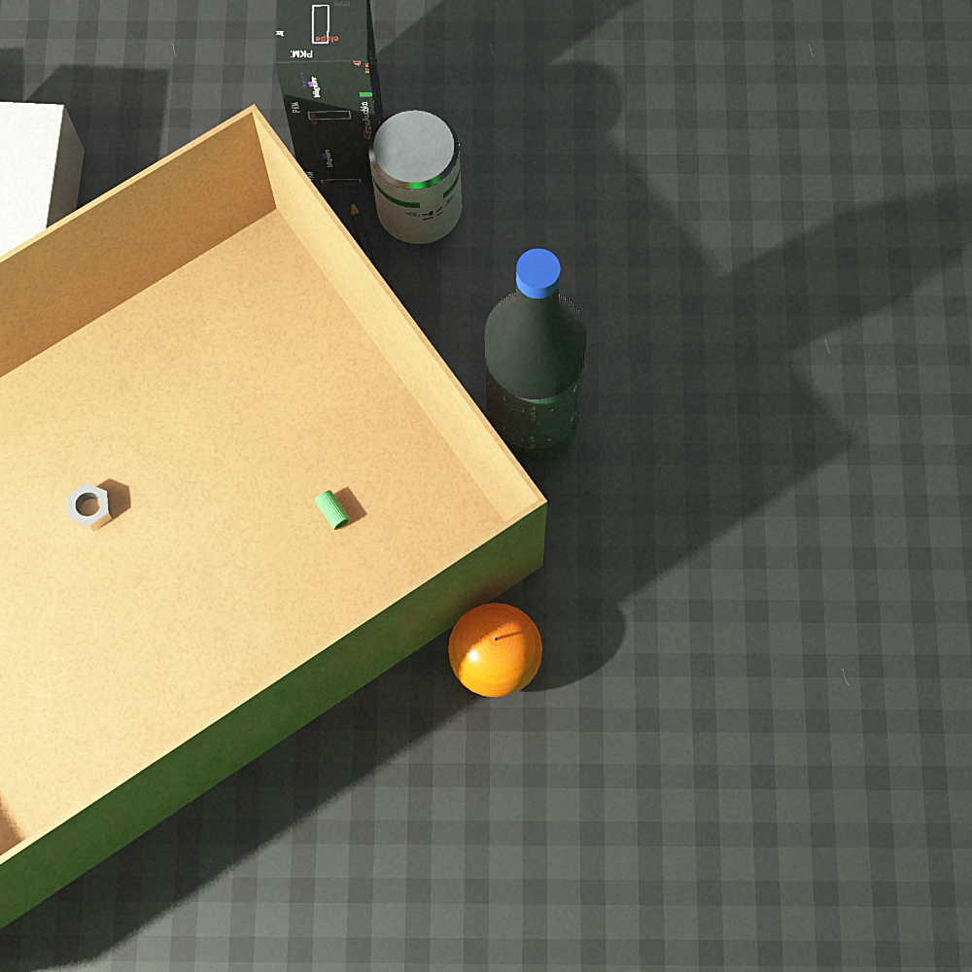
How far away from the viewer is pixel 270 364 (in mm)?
1584

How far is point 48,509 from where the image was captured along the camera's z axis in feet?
5.07

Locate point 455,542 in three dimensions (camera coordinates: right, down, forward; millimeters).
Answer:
(-25, 47, 1533)

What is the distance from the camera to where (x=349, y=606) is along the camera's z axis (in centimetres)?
151.7

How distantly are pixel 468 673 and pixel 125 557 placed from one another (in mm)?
305

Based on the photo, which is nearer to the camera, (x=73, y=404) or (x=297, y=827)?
(x=297, y=827)

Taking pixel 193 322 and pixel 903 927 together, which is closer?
pixel 903 927

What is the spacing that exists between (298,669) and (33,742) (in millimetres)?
278

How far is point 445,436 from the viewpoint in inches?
61.05

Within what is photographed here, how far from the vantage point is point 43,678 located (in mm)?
1500

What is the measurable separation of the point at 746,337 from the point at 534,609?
0.30 m

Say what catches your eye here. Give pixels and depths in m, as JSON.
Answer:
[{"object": "can", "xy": [416, 175], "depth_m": 1.520}, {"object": "nut", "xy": [81, 499], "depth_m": 1.538}]

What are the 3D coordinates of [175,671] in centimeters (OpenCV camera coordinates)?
(-24.9, 14.8, 150.1)

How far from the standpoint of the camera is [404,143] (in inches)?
60.21

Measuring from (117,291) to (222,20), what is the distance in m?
0.29

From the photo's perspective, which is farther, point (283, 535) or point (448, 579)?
point (283, 535)

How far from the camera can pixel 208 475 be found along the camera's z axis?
1553mm

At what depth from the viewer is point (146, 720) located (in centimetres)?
148.8
